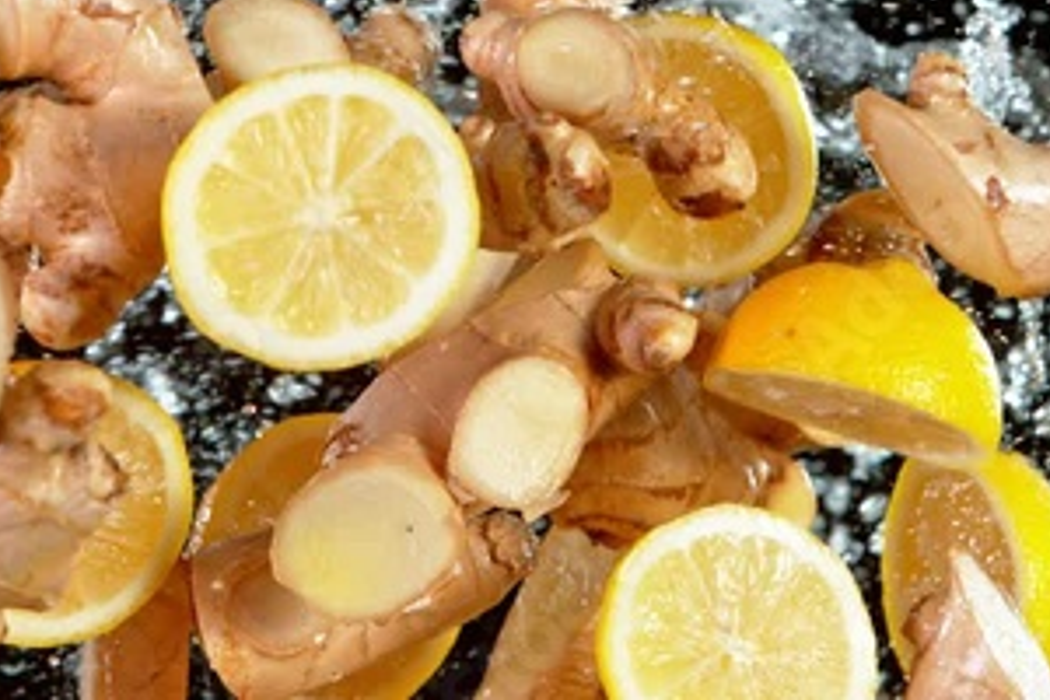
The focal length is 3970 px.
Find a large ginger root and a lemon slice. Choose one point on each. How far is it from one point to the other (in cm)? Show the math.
Large ginger root: pixel (85, 96), depth ≈ 76.6 cm
Lemon slice: pixel (320, 218), depth ≈ 74.0 cm
Gap in the image plane ≈ 5.1 cm
Depth gap = 76.6 − 74.0 = 2.6 cm
Total distance = √(gap in the image plane² + depth gap²) = √(5.1² + 2.6²) = 5.7 cm
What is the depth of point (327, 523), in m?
0.733
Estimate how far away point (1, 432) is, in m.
0.690
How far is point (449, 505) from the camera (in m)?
0.735
